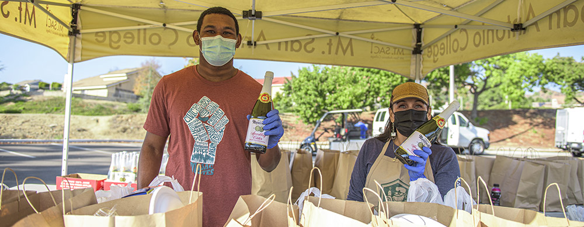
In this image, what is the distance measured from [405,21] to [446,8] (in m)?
0.68

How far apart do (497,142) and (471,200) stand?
27668mm

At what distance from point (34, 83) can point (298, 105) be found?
33746 millimetres

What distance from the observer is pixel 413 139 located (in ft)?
6.14

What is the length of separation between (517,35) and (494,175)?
2.52 metres

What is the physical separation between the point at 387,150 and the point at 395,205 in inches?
37.9

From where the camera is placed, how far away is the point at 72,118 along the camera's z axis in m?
26.9

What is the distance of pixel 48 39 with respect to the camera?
12.1 feet

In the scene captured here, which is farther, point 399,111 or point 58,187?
point 58,187

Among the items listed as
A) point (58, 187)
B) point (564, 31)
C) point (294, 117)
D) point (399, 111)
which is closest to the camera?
point (399, 111)

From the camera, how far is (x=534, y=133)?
85.4 ft

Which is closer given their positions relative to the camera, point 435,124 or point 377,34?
point 435,124

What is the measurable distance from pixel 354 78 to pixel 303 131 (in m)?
7.20

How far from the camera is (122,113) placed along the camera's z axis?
30.3 meters

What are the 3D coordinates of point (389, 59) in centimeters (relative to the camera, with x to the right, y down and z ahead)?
(142, -79, 486)

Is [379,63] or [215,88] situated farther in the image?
[379,63]

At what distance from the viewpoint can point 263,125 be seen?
1.57m

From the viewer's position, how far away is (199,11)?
13.8 ft

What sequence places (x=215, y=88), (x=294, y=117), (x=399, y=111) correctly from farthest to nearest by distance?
(x=294, y=117)
(x=399, y=111)
(x=215, y=88)

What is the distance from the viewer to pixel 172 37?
4.28 metres

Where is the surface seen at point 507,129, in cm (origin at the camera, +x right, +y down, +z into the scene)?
(1743, 132, 2705)

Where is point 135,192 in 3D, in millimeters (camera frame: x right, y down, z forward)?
(-588, 298, 1255)

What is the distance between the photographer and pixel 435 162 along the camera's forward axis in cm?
217
